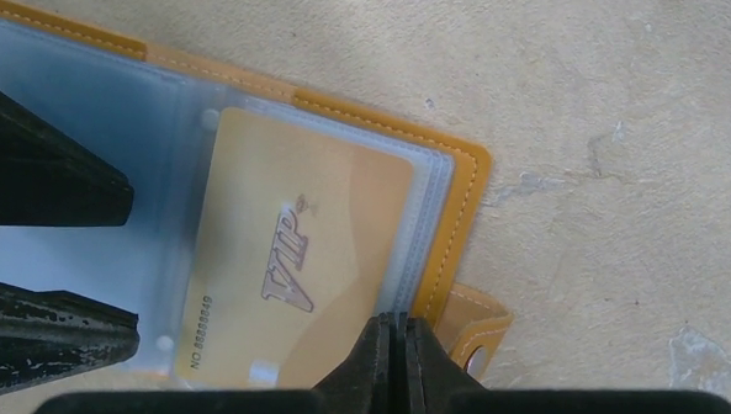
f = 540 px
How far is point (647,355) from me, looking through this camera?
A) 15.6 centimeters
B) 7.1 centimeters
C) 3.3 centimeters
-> A
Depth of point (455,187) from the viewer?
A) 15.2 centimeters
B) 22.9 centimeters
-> A
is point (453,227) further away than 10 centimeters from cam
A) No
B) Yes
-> B
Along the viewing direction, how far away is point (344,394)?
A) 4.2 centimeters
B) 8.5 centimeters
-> B
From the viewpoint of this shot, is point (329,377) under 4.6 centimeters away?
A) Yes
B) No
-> B
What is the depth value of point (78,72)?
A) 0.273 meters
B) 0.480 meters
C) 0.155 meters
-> C
